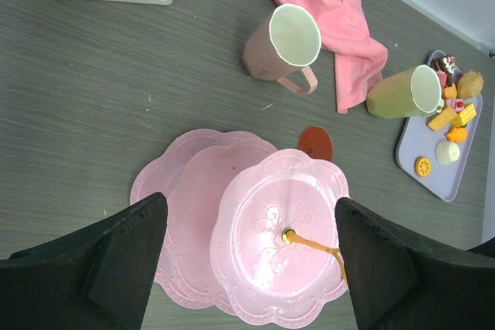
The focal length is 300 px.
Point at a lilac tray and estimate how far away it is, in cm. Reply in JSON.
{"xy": [419, 141], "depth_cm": 66.1}
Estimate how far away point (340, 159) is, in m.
0.57
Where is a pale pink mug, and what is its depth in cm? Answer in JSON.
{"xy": [292, 53], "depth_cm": 43.5}
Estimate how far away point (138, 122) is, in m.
0.41
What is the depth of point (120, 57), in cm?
40.5
